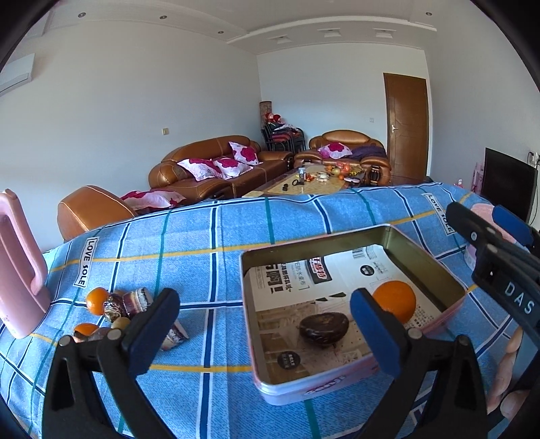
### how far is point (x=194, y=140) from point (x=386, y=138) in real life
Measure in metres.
approx. 3.52 meters

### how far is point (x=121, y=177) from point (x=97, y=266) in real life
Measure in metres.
approx. 2.21 meters

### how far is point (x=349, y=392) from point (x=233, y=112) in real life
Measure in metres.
approx. 3.95 meters

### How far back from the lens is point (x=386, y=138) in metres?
approx. 3.25 meters

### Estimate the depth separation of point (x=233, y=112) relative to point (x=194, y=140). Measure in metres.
approx. 0.58 meters

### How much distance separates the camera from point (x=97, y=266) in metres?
approx. 0.25 meters

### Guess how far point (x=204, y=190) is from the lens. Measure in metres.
approx. 1.88 meters

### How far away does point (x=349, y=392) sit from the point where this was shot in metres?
approx. 0.12 meters

